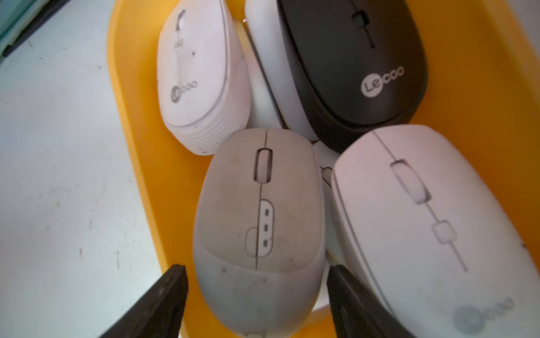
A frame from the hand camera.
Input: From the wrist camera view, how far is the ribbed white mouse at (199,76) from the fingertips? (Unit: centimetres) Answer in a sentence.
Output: The gap from the gripper tips to the ribbed white mouse at (199,76) is around 11.1 centimetres.
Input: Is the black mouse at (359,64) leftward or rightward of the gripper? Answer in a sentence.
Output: Measured against the claw, the black mouse at (359,64) lies right.
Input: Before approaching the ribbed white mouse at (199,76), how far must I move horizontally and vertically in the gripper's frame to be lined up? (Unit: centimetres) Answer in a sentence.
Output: Aligning the claw with the ribbed white mouse at (199,76) in the end effector's frame takes 4.0 centimetres to the left and 8.3 centimetres up.
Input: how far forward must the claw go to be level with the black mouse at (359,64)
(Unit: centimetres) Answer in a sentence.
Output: The forward distance from the fingertips along the gripper's axis to the black mouse at (359,64) is 4.2 centimetres.
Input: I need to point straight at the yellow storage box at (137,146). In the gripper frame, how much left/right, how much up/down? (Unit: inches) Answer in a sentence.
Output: The in-plane displacement from the gripper axis to the yellow storage box at (137,146) amounts to 3.0 inches to the left and 1.9 inches up.
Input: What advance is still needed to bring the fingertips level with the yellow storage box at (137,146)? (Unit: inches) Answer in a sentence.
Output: The along-axis distance from the fingertips to the yellow storage box at (137,146) works out to 1.8 inches.
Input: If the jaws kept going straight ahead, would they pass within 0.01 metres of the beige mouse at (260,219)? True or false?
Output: False
